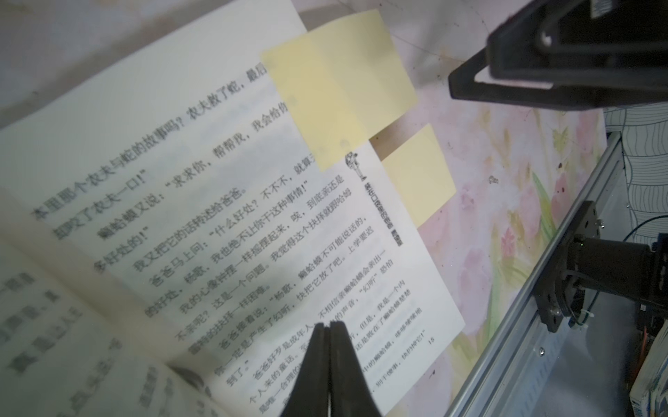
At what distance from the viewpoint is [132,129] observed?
86 mm

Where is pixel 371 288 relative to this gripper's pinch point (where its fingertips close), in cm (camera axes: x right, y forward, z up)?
(2.3, 3.6, 0.6)

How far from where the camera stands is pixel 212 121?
9.4 cm

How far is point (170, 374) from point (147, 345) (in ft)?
0.047

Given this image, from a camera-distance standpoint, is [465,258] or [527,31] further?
[465,258]

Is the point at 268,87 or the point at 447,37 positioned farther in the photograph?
the point at 447,37

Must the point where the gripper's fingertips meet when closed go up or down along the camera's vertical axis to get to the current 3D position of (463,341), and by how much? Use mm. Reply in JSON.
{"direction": "down", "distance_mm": 68}

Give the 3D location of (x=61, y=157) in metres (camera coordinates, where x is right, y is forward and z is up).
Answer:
(-0.091, 0.079, 0.015)

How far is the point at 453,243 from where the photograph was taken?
201 mm

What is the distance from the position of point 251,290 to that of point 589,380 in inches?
22.16

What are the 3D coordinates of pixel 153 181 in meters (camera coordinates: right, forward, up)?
(-0.067, 0.089, 0.008)

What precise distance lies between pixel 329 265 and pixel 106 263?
90 millimetres

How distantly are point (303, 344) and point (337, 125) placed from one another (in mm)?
105

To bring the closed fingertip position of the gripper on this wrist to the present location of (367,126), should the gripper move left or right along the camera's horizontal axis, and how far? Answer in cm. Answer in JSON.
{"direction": "right", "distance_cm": 1.9}

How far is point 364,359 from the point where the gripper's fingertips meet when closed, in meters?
0.056

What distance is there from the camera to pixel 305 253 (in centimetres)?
11.6

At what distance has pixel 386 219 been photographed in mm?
130

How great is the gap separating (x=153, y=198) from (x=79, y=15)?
0.068 metres

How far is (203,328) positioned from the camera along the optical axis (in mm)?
101

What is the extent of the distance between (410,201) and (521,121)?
0.665 feet

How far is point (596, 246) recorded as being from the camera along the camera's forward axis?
288mm

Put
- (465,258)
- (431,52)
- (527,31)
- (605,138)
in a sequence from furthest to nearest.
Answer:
1. (605,138)
2. (465,258)
3. (431,52)
4. (527,31)

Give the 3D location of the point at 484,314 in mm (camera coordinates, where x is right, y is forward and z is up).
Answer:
(151, 230, -102)

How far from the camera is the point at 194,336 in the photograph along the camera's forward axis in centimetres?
9.9

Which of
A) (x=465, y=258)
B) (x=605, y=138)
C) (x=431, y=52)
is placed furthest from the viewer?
(x=605, y=138)

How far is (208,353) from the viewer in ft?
0.336

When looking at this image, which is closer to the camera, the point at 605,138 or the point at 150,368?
the point at 150,368
